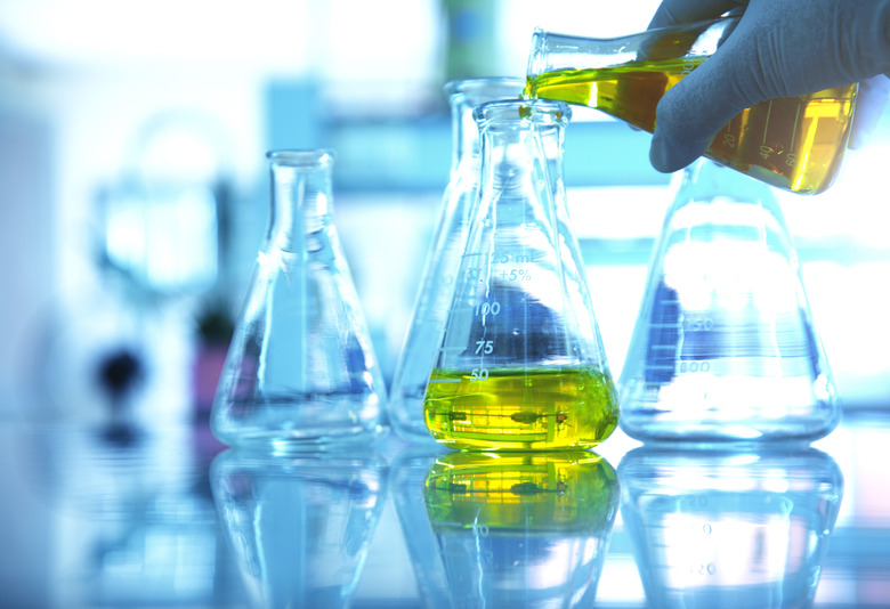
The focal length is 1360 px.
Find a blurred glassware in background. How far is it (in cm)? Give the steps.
Position in the image: (443, 256)
Endpoints: (402, 433), (484, 81)
Apparent size = sqrt((484 - 402)^2 + (433 - 81)^2) = 361 px
Real size ≈ 13.5 cm
Depth = focal length * real size / apparent size = 1360 * 13.5 / 361 = 50.9 cm
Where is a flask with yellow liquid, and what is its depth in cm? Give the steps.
Position in the image: (662, 65)
Endpoints: (532, 45), (842, 149)
Apparent size = sqrt((842 - 532)^2 + (149 - 45)^2) = 327 px
Real size ≈ 11.2 cm
Depth = focal length * real size / apparent size = 1360 * 11.2 / 327 = 46.6 cm
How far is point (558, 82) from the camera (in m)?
0.469
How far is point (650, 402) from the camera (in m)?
0.466
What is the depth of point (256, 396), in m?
0.481
